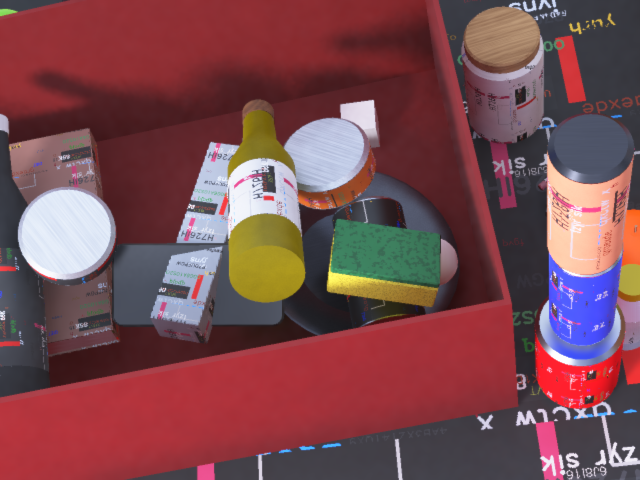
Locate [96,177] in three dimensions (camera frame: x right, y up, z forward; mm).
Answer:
(-225, 63, 1109)

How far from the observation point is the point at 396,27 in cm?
113.7

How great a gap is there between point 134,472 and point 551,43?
627mm

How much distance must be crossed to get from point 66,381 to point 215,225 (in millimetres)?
236

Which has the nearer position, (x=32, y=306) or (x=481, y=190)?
(x=481, y=190)

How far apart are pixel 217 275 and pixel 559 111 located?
0.412 m

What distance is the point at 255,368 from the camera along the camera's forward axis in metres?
0.860

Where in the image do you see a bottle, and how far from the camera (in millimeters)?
[263, 212], 881 millimeters

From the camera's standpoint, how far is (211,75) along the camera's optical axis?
3.822 ft

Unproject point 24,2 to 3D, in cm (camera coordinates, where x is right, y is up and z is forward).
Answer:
(-36.7, 29.5, 136.8)

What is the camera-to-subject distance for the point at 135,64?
1.134 m

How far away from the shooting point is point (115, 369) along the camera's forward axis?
109.7 centimetres

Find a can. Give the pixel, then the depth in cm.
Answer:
(331, 162), 98.6 cm

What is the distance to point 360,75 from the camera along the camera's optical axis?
47.12 inches

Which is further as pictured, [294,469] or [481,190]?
[294,469]

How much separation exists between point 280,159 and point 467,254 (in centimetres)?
24.4

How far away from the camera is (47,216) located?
0.975m

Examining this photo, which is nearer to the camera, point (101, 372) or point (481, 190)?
point (481, 190)

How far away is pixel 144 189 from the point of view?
1.196 meters
